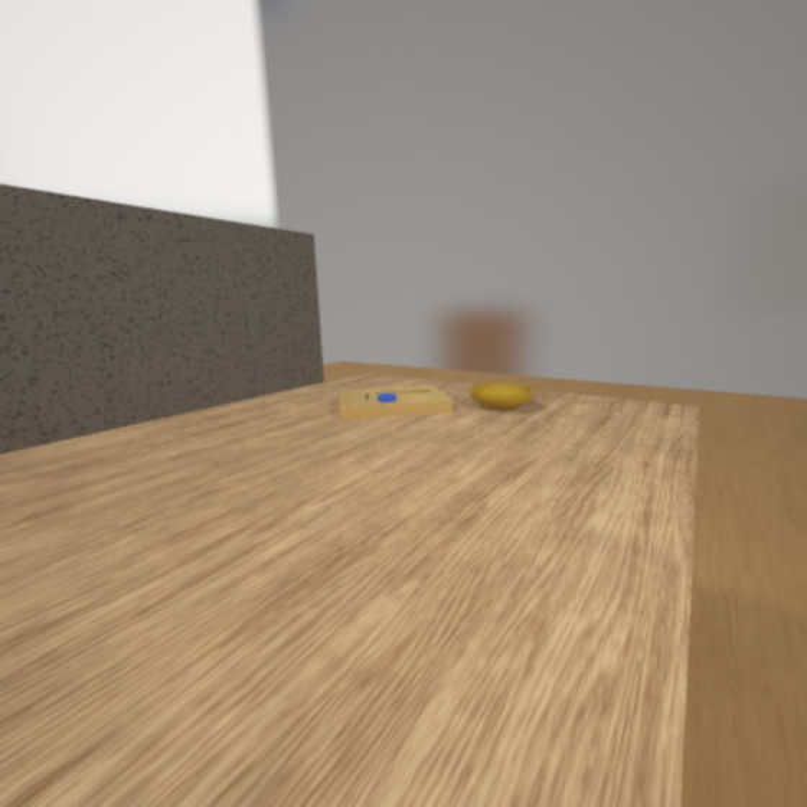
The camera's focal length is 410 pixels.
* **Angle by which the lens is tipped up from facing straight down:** 76°
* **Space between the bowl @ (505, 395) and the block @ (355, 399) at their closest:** 4.2 centimeters
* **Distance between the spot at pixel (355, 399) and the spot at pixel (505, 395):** 27.5 centimeters
